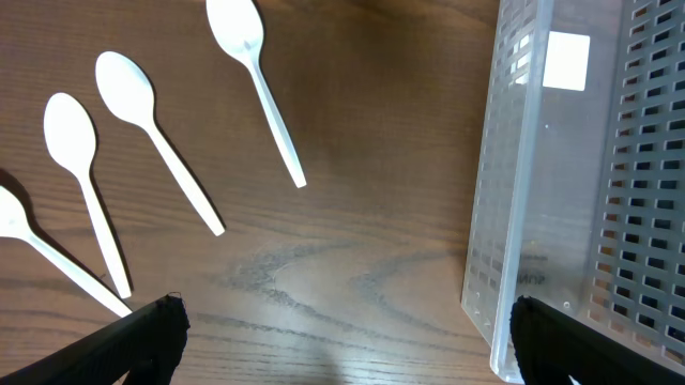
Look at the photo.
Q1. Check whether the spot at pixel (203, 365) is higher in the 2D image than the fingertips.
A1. no

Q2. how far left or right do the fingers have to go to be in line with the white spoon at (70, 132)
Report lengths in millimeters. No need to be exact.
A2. 216 mm to the left

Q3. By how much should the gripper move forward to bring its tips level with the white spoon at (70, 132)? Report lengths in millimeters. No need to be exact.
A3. 192 mm

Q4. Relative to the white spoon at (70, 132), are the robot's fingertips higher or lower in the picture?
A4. lower

